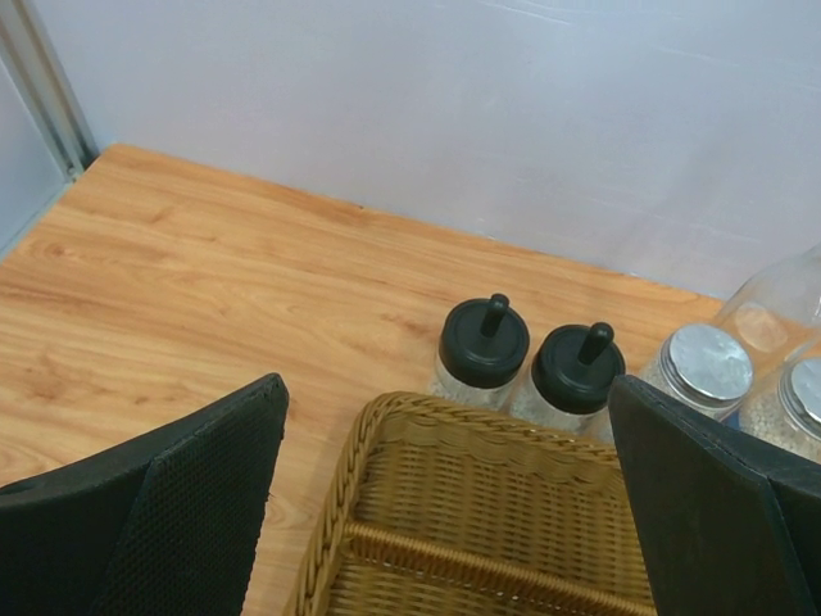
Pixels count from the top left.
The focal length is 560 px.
Identify the one nearer the gripper fingertips: the grey lid at [710, 366] or the wicker basket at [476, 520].
grey lid
If we only count the gripper's forward direction, how far is the jar at [808, 411] from the fingertips? Report lengths in inches. Number only.
3.8
Which way to the jar at [808, 411] from the tool tip, left or right?
right
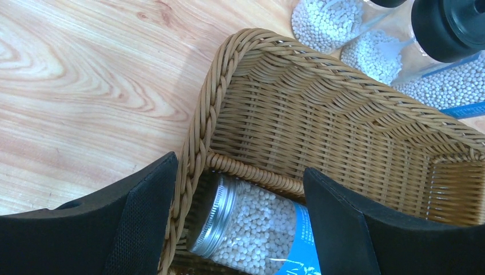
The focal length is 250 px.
Identify the one nearer the gripper fingertips: the wicker basket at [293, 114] or the lid at [204, 238].
lid
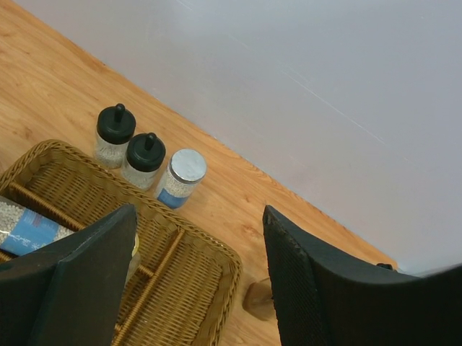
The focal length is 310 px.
Identify the one nearer the gripper fingertips: the grey lid or the wicker basket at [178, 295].
grey lid
